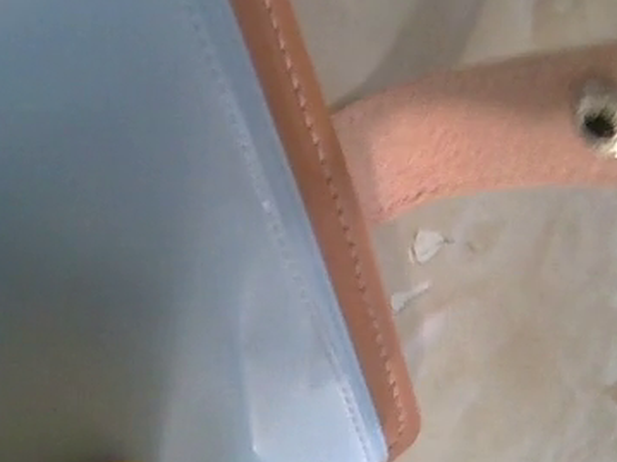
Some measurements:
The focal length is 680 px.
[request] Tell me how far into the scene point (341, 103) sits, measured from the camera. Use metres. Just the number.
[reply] 0.114
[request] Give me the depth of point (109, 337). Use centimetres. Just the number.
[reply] 9.0
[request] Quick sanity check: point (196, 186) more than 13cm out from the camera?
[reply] No
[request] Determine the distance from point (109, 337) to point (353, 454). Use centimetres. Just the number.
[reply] 5.4
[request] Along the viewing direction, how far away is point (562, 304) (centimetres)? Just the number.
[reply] 16.5
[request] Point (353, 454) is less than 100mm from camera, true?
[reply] No
